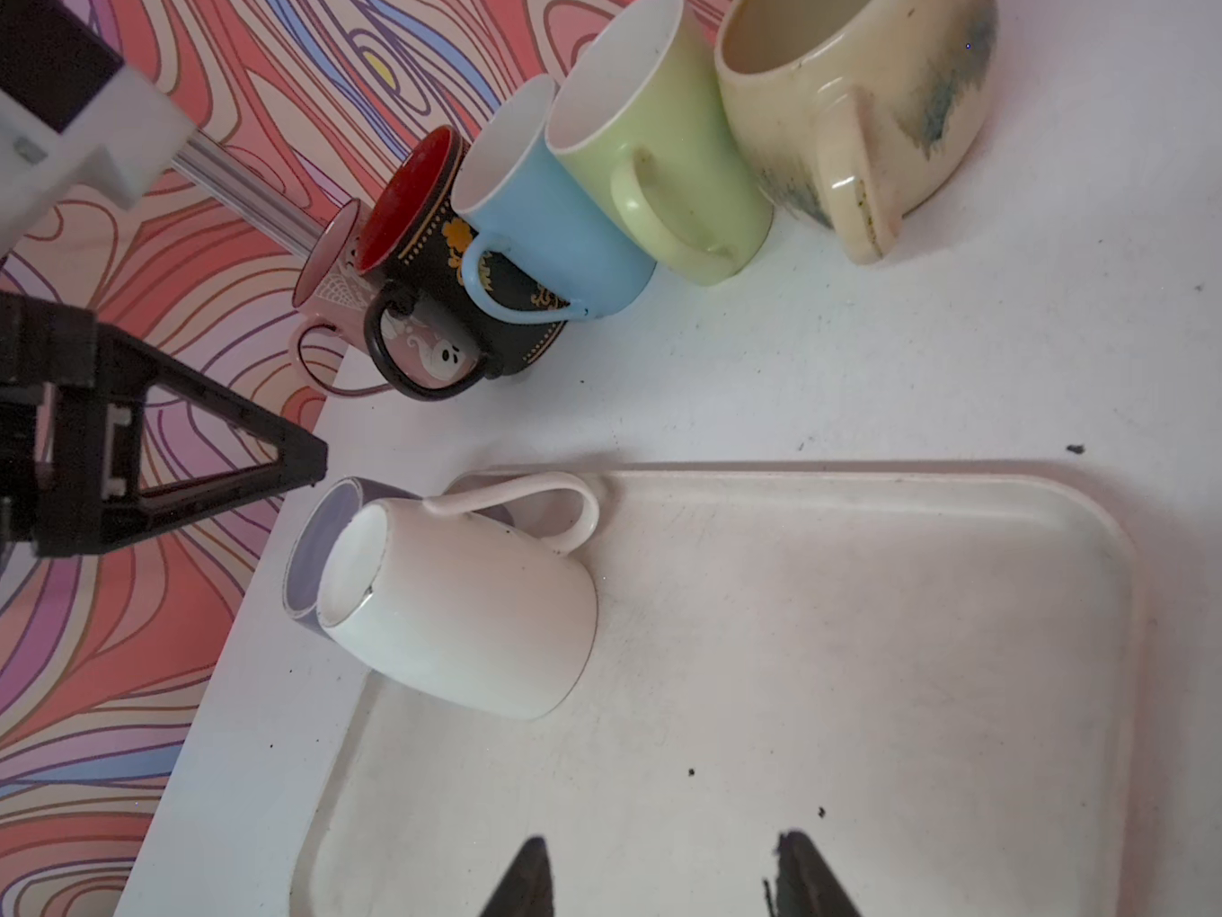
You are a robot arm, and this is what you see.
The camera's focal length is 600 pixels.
Input: Would the pale tray near (1122, 639) be on the right or left hand side of a person looking over the camera's shoulder?
Output: Right
Input: Left or right: which direction should I push the pale tray near (1122, 639) to widen its gap from the photo's centre line?
Output: Right
